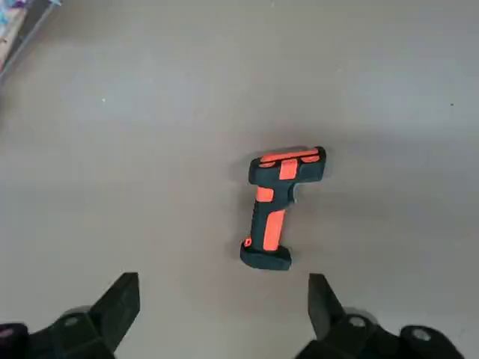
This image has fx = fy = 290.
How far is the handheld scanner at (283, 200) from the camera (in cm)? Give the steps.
Real size ~ 18.0 cm
Edge pixels: (276, 270), (289, 151)
Apparent size = sqrt((289 - 276)**2 + (270 - 151)**2) = 120 px
Distance = focal length * real size / apparent size = 290 * 18.0 / 120 = 43.5 cm
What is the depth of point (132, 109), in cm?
42.8
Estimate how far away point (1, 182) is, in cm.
45.5
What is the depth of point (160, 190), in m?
0.455
